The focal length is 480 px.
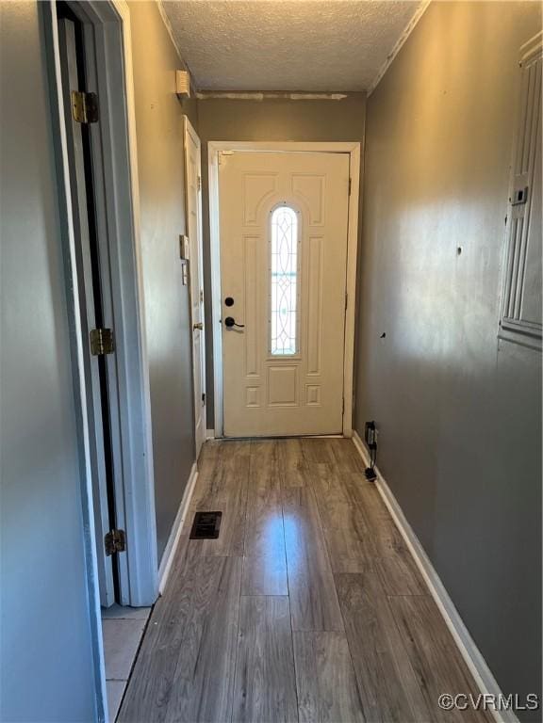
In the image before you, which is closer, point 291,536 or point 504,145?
point 504,145

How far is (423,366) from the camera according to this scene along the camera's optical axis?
2.15 metres

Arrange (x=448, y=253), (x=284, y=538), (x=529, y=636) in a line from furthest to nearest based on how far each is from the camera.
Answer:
(x=284, y=538), (x=448, y=253), (x=529, y=636)

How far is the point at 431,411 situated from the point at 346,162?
212cm

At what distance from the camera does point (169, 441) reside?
2281 mm

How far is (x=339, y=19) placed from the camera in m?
2.25

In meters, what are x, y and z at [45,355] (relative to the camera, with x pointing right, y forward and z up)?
(-0.47, 0.99, 0.01)

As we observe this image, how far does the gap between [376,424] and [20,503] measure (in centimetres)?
242

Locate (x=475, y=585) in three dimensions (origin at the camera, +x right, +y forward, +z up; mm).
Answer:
(695, 1624, -762)

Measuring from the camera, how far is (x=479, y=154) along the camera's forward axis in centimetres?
160

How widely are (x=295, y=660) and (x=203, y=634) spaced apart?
14.3 inches

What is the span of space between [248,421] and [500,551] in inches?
95.9

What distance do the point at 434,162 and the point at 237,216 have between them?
1683mm

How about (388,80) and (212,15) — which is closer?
(212,15)

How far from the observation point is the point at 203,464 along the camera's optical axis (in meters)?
3.29

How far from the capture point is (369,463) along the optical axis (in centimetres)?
324

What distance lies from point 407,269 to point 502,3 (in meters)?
1.16

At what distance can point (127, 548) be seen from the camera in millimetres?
1895

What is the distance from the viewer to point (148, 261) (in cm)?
188

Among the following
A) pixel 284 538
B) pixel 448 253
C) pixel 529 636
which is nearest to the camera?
pixel 529 636

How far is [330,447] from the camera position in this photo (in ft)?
11.8

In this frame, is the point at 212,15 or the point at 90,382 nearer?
the point at 90,382

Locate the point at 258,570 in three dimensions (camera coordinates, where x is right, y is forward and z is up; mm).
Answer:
(-58, 2176, -952)
